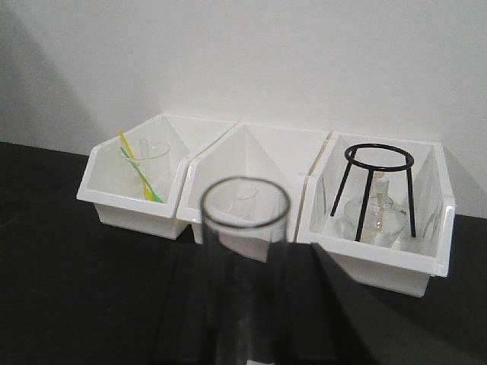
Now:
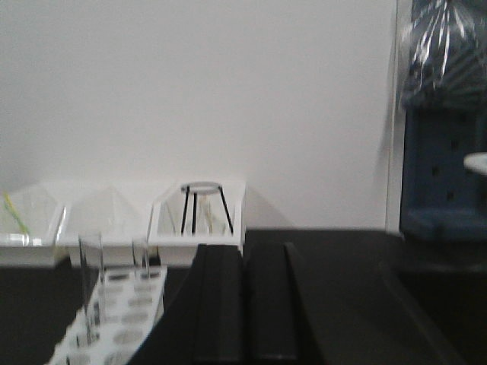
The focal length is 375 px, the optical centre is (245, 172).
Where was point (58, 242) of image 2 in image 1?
[179, 214]
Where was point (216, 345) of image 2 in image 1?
on the gripper
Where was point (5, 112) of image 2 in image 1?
[122, 21]
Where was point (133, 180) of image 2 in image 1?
[272, 123]
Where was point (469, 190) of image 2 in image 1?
out of view
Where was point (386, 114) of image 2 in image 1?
out of view
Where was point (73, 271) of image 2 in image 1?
[197, 250]
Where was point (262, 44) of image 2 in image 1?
out of view
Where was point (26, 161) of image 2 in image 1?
[147, 87]
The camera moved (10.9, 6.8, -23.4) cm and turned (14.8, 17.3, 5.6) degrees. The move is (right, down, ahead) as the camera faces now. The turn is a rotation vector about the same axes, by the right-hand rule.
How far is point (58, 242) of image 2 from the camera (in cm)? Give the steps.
Same point in image 1: (179, 214)
Lens distortion: small
With the camera's turn undone = (179, 214) rotated by (-14.8, -17.3, -5.6) degrees = (52, 343)
Shift in y = 343 − 242 = 101 px
Pixels from centre = 343 − 172 = 171 px
Depth = (focal length × move down − pixels from centre × move ahead) ÷ shift = (375 × 6.8 − 171 × (-23.4)) ÷ 101 = (2550 − (-4001.4)) ÷ 101 = 6551.4 ÷ 101 = 64.9 cm
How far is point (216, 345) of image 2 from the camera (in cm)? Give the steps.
Same point in image 1: it moves with the camera, so can't triangulate
Depth ≈ 7.0 cm
